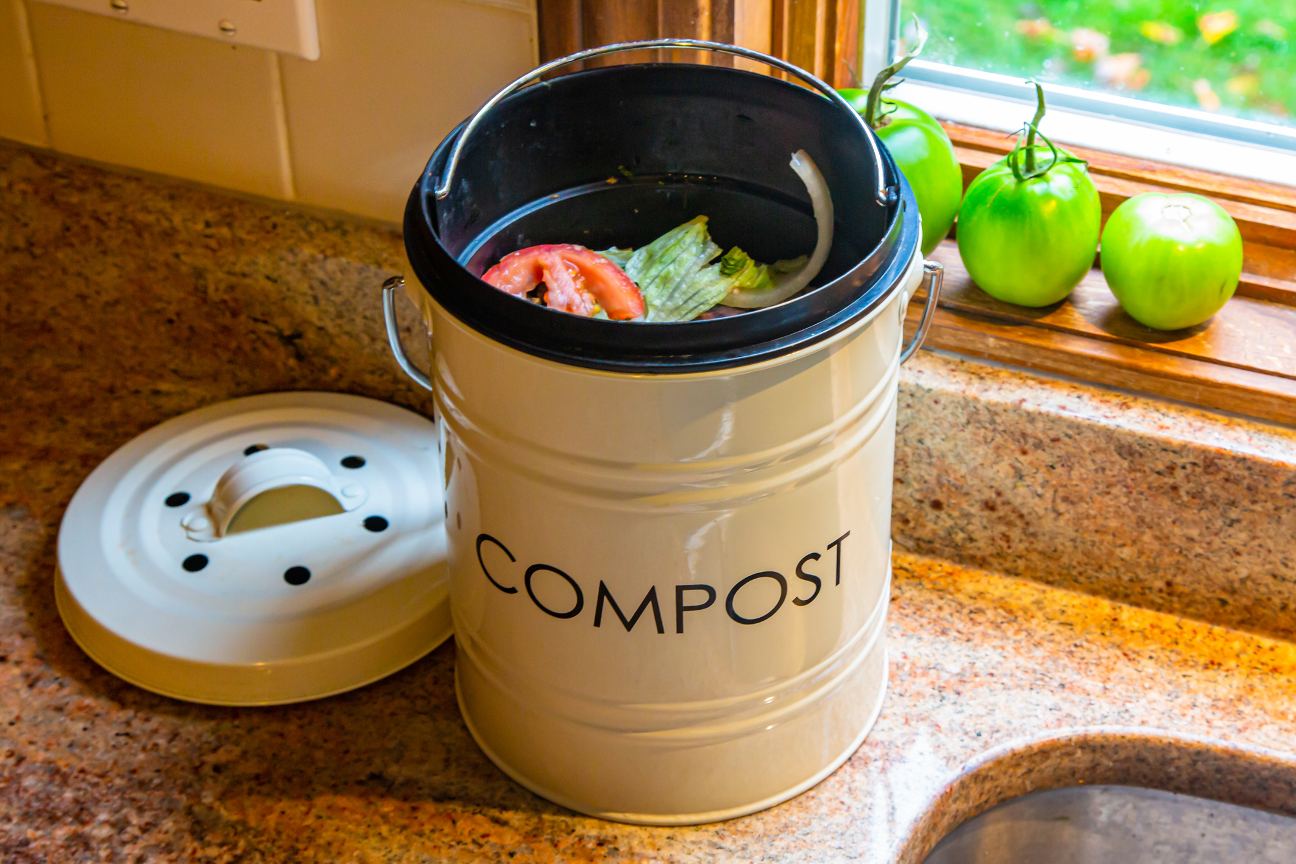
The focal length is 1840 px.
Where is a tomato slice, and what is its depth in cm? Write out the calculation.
Location: (569, 280)
Edge pixels: (495, 264), (643, 298)
Apparent size = √((643 − 495)² + (298 − 264)²) = 152 px
Actual size ≈ 5.7 cm
Depth = focal length × actual size ÷ apparent size = 1840 × 5.7 ÷ 152 = 69.0 cm
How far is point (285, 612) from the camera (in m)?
0.76
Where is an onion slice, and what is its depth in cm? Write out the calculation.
Location: (819, 249)
Edge pixels: (762, 307), (822, 175)
Apparent size = √((822 − 762)² + (307 − 175)²) = 145 px
Actual size ≈ 5.5 cm
Depth = focal length × actual size ÷ apparent size = 1840 × 5.5 ÷ 145 = 69.8 cm
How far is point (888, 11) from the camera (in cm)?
83.8
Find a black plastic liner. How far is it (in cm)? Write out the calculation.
Location: (654, 188)
Edge pixels: (409, 208), (914, 208)
Apparent size = 914 − 409 = 505 px
Actual size ≈ 19.2 cm
Depth = focal length × actual size ÷ apparent size = 1840 × 19.2 ÷ 505 = 70.0 cm
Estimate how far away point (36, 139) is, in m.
0.90
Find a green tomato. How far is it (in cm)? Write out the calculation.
Location: (920, 162)
Edge pixels: (863, 90), (951, 224)
Apparent size = √((951 − 863)² + (224 − 90)²) = 160 px
Actual size ≈ 6.8 cm
Depth = focal length × actual size ÷ apparent size = 1840 × 6.8 ÷ 160 = 78.2 cm
